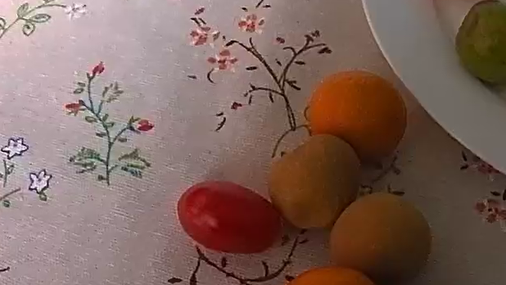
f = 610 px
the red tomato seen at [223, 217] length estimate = 31 millimeters
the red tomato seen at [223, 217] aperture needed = 20 millimeters
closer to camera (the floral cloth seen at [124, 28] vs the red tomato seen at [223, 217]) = the red tomato
